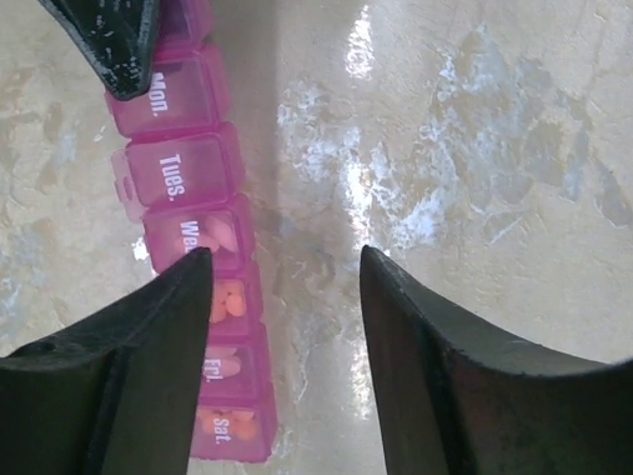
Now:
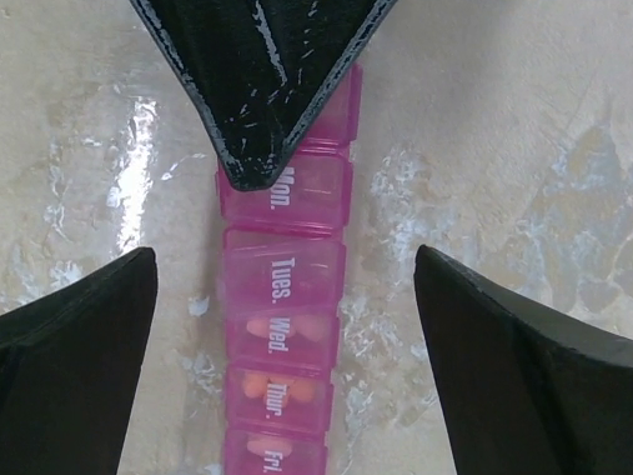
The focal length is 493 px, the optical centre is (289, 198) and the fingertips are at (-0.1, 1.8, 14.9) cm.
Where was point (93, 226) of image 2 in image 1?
[41, 192]
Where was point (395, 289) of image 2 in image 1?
[316, 208]
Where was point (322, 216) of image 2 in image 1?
[198, 114]
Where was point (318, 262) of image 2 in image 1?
[203, 157]
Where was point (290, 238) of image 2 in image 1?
[177, 141]
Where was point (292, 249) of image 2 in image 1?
[176, 146]
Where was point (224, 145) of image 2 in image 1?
[94, 57]
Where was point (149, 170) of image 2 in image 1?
[82, 135]
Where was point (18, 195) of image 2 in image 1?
out of view
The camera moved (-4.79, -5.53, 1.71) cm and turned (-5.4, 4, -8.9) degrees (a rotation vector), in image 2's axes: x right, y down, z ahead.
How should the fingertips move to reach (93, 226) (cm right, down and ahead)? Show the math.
Match in image 1: (41, 192)
Lens distortion: small
With the camera's turn undone = (41, 192) rotated by (5.4, -4, 8.9) degrees = (2, 101)
Shift in y = 101 - 226 = -125 px
Pixels from centre = 101 - 198 = -97 px
Depth = (focal length * move down - pixels from centre * move ahead) / shift = (493 * (-5.53) - (-97) * 1.71) / (-125) = (-2726.29 - (-165.87)) / (-125) = -2560.42 / (-125) = 20.5 cm
Right of the camera = (x - centre x) * depth / focal length = (93 - 289) * 20.5 / 493 = -8.2 cm
Down from the camera = (y - centre y) * depth / focal length = (226 - 198) * 20.5 / 493 = 1.2 cm
From the fingertips = (right, down, depth) - fingertips = (-8.2, 1.2, 20.5) - (-0.1, 1.8, 14.9) = (-8.1, -0.6, 5.6) cm
Between the fingers? no
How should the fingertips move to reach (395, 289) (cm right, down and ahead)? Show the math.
Match in image 1: (316, 208)
Lens distortion: small
With the camera's turn undone = (316, 208) rotated by (5.4, -4, 8.9) degrees = (283, 163)
Shift in y = 163 - 289 = -126 px
Pixels from centre = 163 - 198 = -35 px
Depth = (focal length * move down - pixels from centre * move ahead) / shift = (493 * (-5.53) - (-35) * 1.71) / (-126) = (-2726.29 - (-59.85)) / (-126) = -2666.44 / (-126) = 21.2 cm
Right of the camera = (x - centre x) * depth / focal length = (395 - 289) * 21.2 / 493 = 4.6 cm
Down from the camera = (y - centre y) * depth / focal length = (289 - 198) * 21.2 / 493 = 3.9 cm
From the fingertips = (right, down, depth) - fingertips = (4.6, 3.9, 21.2) - (-0.1, 1.8, 14.9) = (4.7, 2.1, 6.3) cm
Between the fingers? no
